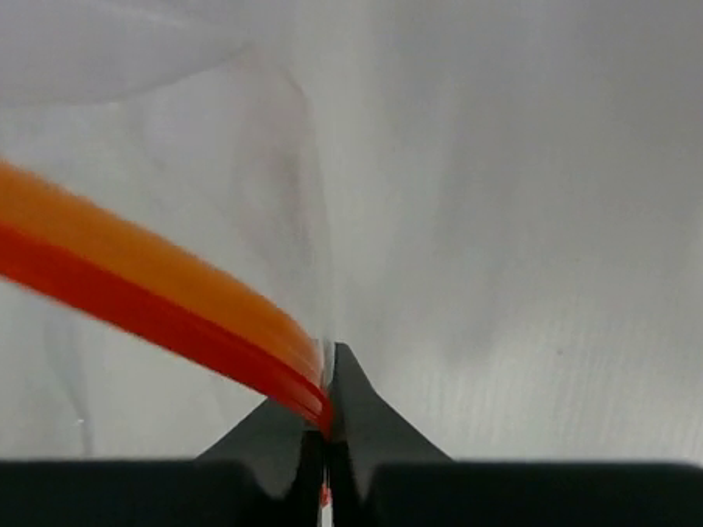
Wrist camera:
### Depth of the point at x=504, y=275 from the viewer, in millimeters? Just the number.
247

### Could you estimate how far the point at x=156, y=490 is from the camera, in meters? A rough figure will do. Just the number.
0.03

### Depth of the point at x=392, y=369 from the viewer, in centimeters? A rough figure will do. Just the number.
28

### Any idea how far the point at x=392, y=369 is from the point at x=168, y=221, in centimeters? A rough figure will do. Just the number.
15

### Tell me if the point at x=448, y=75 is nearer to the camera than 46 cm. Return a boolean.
true

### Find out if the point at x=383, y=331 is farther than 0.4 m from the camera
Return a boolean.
false

